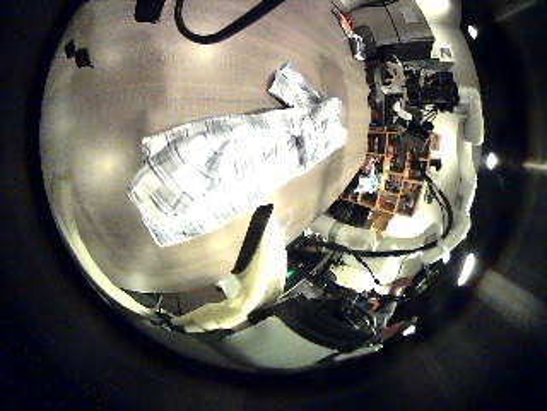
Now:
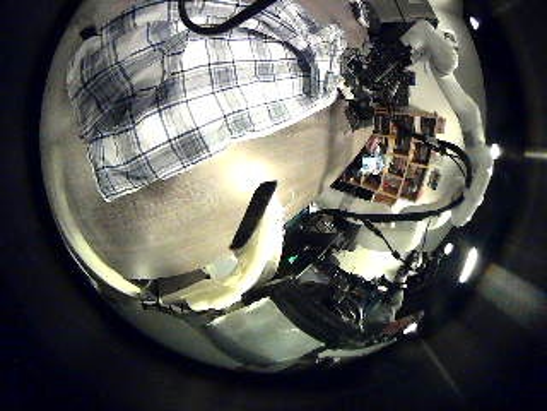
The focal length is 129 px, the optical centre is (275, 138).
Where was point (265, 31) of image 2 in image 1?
[271, 125]
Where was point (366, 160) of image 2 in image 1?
[362, 180]
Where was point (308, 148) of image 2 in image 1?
[301, 193]
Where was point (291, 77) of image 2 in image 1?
[290, 154]
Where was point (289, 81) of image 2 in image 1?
[288, 156]
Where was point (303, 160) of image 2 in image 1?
[297, 202]
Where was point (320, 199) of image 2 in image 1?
[313, 225]
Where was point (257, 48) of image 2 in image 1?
[264, 137]
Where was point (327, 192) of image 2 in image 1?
[319, 219]
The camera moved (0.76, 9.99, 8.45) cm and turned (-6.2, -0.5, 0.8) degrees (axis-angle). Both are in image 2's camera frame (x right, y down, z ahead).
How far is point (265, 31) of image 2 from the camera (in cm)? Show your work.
Same point in image 1: (271, 125)
Lens distortion: too large to triangulate
Depth ≈ 15.6 cm
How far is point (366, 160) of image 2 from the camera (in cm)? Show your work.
Same point in image 1: (362, 180)
Lens distortion: too large to triangulate
Depth ≈ 136.2 cm
